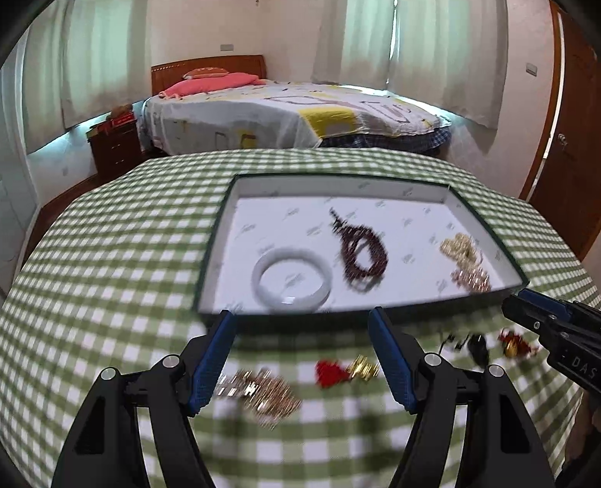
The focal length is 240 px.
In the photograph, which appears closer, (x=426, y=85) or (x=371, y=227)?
(x=371, y=227)

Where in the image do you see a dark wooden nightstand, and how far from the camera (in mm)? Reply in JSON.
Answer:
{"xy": [118, 145], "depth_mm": 1409}

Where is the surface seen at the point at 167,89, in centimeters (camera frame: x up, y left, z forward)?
(141.2, 119.6, 155.7)

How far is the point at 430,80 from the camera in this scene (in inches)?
47.08

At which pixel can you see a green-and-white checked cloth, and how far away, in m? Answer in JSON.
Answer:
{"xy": [106, 265], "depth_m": 0.212}

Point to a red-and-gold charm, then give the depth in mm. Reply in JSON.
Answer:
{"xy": [344, 375], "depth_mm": 142}

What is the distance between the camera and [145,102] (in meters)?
1.530

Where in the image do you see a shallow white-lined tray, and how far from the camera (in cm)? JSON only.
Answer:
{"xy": [218, 242], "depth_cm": 21.9}

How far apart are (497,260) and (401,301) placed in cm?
16.4

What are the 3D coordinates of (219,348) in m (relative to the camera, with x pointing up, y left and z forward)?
(-0.044, 0.035, 0.090)

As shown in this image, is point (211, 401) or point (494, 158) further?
point (494, 158)

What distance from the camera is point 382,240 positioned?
0.260 metres

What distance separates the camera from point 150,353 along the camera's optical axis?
0.146 m

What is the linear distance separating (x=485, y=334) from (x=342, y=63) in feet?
7.150

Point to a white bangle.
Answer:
[291,281]

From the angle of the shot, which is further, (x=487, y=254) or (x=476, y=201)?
(x=476, y=201)

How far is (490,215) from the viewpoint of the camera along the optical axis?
341 millimetres

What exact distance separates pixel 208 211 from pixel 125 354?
8.09 inches

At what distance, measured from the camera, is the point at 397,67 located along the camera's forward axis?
4.354 feet

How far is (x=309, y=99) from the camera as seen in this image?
0.755m

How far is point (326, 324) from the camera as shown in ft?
0.530

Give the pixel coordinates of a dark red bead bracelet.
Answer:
(361, 254)

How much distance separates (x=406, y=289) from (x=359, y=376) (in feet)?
0.325
